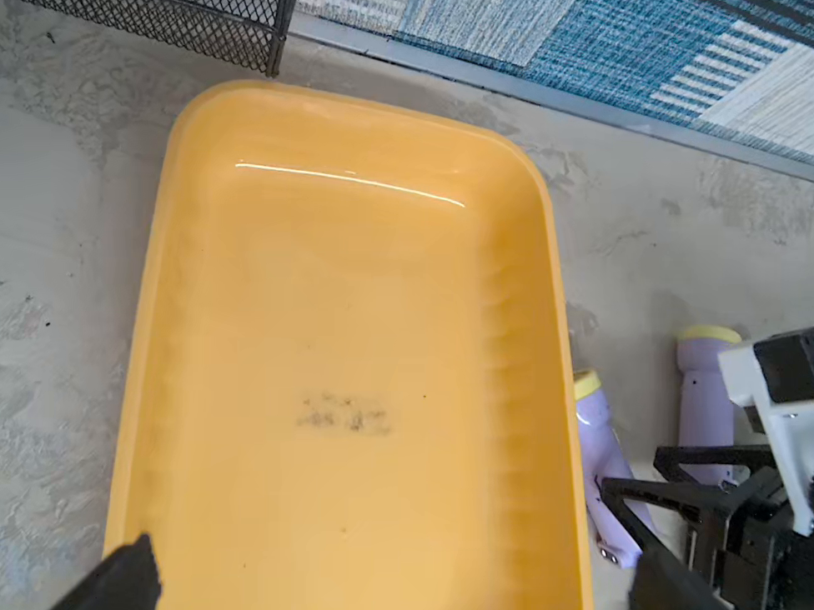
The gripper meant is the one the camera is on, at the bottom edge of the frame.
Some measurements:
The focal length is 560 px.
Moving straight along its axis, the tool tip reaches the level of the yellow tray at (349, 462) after 7.7 inches.
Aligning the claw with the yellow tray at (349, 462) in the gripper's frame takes 1.3 inches to the left and 6.8 inches down.
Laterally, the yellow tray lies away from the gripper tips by 1.3 inches to the left.
